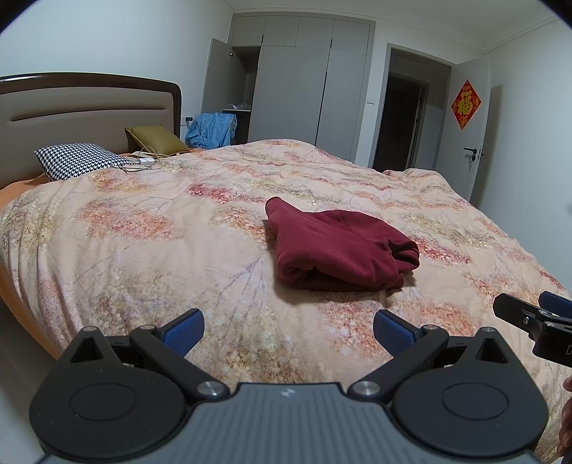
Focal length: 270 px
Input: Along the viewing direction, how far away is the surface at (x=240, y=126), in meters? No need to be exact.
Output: Somewhere near 3.2 m.
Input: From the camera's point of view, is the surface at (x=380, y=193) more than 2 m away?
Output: nope
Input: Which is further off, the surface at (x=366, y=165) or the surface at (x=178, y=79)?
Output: The surface at (x=366, y=165), by depth.
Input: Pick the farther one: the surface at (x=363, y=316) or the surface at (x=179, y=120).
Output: the surface at (x=179, y=120)
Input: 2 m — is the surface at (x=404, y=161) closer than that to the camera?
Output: nope
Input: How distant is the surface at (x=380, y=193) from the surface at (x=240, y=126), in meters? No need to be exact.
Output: That's roughly 2.7 m.
